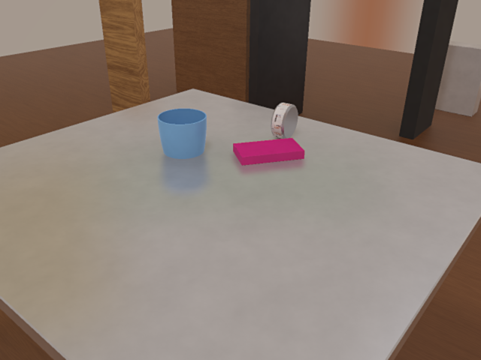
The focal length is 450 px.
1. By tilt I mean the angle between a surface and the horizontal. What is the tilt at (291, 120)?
Approximately 90°.
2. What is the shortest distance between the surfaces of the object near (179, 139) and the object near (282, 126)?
Approximately 16 centimetres.
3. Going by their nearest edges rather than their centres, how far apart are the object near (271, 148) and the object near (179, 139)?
Approximately 6 centimetres.
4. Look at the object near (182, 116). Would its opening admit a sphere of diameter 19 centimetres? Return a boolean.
False
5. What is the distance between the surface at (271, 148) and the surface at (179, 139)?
Approximately 20 centimetres.
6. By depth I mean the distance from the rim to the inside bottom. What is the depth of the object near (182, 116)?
Approximately 8 centimetres.
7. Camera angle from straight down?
Approximately 62°.
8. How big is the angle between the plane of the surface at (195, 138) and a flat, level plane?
Approximately 86°.
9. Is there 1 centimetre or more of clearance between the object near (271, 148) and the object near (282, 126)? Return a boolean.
True
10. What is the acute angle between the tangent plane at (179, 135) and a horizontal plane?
Approximately 87°.
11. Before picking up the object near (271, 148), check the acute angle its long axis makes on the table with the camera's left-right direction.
Approximately 15°.
